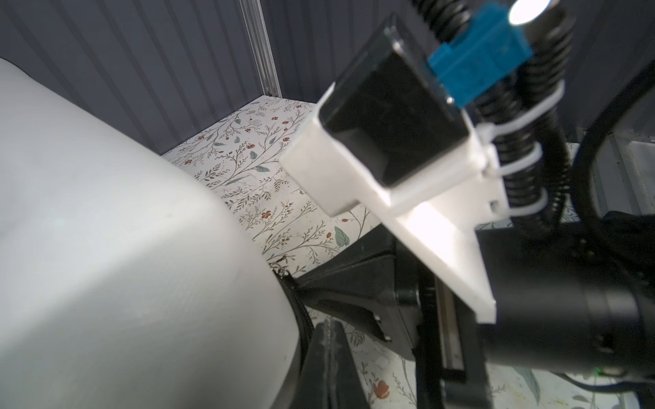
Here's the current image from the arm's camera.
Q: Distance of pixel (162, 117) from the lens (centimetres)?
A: The depth is 51.6cm.
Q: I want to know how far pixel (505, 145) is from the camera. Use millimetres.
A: 67mm from the camera.
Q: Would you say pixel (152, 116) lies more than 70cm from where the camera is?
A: No.
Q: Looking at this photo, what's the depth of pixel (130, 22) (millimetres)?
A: It's roughly 426mm from the lens.
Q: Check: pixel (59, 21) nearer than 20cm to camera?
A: No.
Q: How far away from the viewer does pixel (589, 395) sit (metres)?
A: Around 0.171m.
